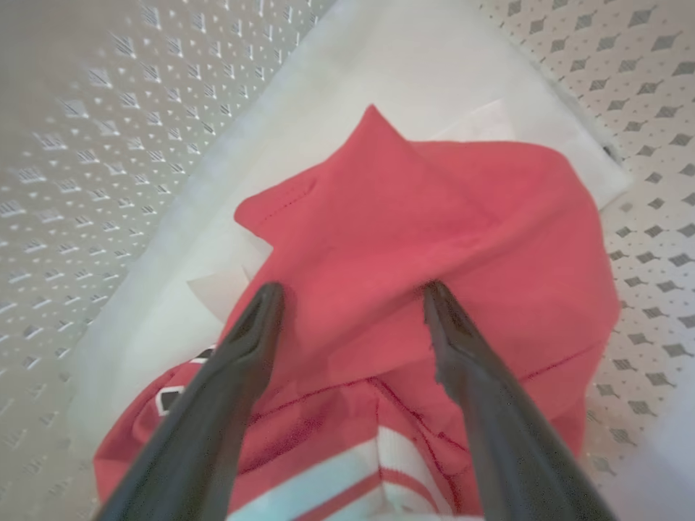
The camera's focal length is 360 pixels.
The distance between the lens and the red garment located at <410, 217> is 4.2in.
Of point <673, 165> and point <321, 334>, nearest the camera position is point <321, 334>.
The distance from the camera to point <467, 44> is 6.3in.
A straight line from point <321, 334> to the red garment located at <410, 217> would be 1.7in long.
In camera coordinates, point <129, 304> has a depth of 6.5in.
